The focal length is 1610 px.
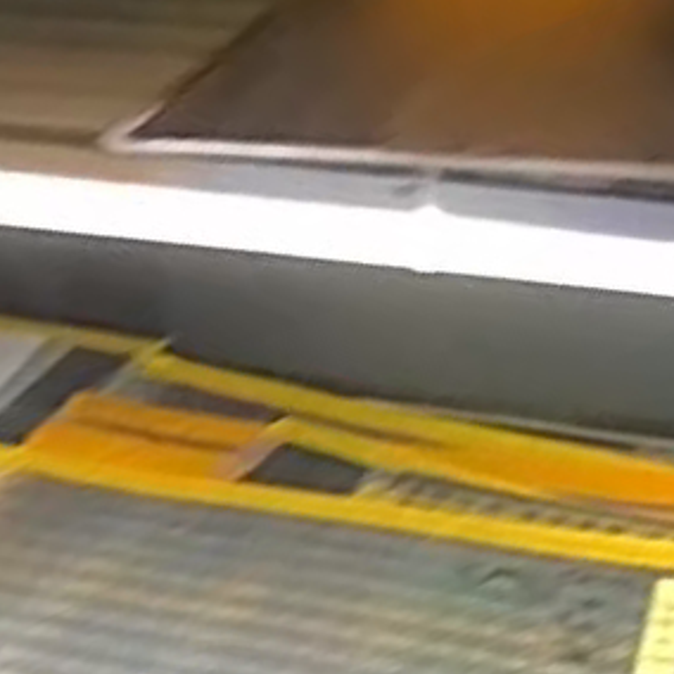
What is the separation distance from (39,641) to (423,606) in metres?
0.220

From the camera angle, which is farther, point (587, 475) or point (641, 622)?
point (587, 475)

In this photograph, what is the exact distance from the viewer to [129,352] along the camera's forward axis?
1.237 meters

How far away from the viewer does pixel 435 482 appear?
105.0 cm

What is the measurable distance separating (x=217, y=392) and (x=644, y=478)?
12.88 inches

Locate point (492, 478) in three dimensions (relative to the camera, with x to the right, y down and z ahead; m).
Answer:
(0.105, 0.096, 1.079)

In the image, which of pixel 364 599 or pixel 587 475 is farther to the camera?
pixel 587 475

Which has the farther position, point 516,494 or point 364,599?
point 516,494

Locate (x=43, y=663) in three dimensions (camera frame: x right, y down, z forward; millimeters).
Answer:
(-163, 182, 896)

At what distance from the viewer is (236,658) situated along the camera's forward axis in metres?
0.884

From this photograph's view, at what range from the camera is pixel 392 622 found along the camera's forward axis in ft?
2.981

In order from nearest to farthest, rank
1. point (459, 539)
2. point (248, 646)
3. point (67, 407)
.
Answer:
1. point (248, 646)
2. point (459, 539)
3. point (67, 407)

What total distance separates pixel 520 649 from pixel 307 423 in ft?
0.956

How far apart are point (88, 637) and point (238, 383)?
332 mm

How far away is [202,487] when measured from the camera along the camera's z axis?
105.6 cm

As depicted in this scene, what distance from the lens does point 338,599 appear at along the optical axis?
93.3cm

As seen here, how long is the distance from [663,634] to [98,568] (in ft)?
1.120

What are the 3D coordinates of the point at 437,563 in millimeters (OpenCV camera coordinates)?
(60, 136, 956)

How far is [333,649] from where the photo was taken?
34.96 inches

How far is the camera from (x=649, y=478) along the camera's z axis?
1.055 metres

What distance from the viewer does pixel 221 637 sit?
0.905 metres

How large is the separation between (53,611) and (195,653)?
10.3 cm

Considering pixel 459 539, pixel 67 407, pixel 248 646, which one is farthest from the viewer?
pixel 67 407
